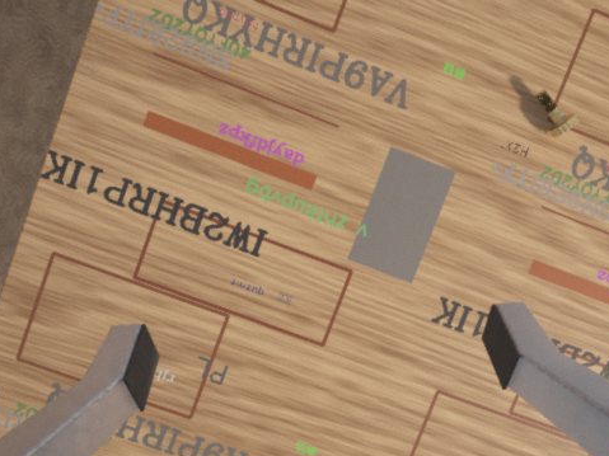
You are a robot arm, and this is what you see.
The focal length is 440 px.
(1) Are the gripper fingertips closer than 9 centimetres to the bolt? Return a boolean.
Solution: false
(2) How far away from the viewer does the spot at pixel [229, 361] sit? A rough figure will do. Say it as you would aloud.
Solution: twenty-four centimetres
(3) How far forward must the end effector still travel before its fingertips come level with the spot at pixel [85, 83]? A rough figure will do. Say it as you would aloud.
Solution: fifteen centimetres
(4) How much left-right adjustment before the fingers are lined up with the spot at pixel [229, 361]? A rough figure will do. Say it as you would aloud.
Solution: left five centimetres
